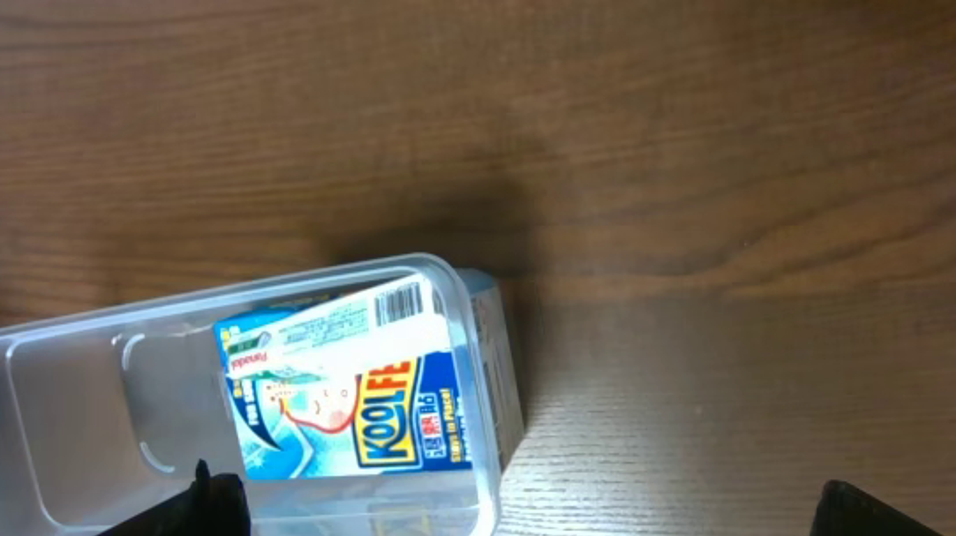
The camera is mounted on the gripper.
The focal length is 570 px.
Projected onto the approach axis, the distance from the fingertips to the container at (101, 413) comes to 25.9 cm.
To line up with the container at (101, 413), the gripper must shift left.
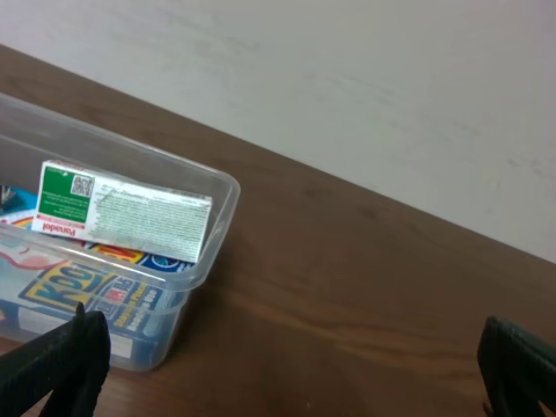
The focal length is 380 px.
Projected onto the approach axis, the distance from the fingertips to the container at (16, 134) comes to 20.8 cm.
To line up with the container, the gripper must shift left.
